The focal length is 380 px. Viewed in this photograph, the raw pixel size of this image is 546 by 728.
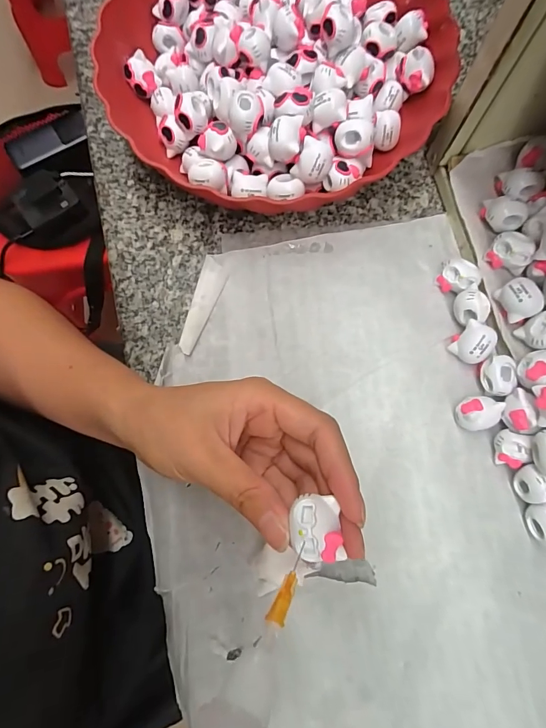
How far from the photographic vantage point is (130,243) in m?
0.280

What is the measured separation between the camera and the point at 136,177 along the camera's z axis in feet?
0.958

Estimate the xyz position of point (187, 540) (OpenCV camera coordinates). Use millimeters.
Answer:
(-52, 108, 232)

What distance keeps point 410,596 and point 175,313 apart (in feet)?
0.755

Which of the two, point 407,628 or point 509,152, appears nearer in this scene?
point 407,628

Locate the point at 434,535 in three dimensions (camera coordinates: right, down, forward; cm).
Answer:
(9.7, 10.3, 22.9)

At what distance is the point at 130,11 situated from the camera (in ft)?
0.935

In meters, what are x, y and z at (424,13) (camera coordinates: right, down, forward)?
(0.107, -0.247, 0.267)

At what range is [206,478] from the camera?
164 mm

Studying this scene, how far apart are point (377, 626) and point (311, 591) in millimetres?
42

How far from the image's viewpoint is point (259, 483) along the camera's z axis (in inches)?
6.31

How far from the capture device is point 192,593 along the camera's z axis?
225mm

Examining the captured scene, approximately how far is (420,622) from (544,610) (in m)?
0.071

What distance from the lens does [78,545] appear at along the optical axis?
0.215 m

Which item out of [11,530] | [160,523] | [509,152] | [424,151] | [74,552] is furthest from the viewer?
[424,151]

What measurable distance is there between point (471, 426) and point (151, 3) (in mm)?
385

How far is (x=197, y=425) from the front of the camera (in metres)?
0.170

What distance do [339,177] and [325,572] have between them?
24.4 centimetres

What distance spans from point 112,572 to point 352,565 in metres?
0.165

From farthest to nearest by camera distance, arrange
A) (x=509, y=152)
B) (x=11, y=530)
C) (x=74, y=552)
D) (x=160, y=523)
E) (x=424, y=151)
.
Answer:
(x=424, y=151) → (x=509, y=152) → (x=160, y=523) → (x=74, y=552) → (x=11, y=530)

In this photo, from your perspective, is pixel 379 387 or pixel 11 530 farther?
pixel 379 387

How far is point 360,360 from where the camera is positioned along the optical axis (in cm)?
25.3

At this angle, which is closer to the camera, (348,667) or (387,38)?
(348,667)
